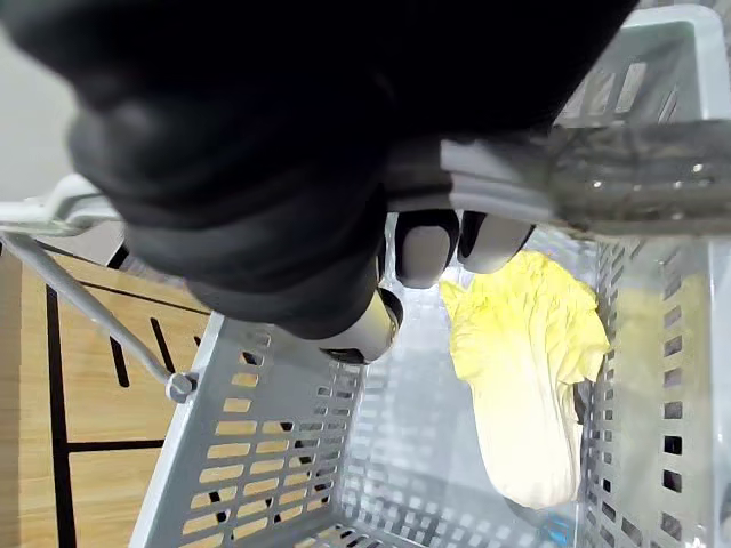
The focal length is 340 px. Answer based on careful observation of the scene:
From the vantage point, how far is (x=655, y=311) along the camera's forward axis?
0.154m

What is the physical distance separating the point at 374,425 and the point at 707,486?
260mm

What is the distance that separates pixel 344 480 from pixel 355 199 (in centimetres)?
33.7

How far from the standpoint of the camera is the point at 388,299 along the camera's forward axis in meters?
0.123

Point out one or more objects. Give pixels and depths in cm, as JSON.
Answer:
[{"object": "grey basket", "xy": [262, 456], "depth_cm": 24.3}]

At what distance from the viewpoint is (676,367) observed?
13.0 centimetres

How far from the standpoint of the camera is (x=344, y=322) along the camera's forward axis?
8.7cm

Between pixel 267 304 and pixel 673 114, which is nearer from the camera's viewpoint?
pixel 267 304

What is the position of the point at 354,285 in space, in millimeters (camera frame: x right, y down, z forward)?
(0, 0, 76)

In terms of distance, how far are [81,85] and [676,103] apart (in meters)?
0.206

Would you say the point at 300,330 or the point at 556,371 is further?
the point at 556,371

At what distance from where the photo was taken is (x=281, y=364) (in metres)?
0.252

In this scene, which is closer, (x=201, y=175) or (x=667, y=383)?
(x=201, y=175)

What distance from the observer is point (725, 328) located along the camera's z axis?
10.8cm

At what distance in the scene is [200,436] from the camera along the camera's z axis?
200 millimetres

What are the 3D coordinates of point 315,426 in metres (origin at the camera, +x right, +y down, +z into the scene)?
(-0.035, 0.119, 0.296)

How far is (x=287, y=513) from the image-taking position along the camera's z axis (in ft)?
0.885

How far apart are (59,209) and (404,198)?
0.083 m
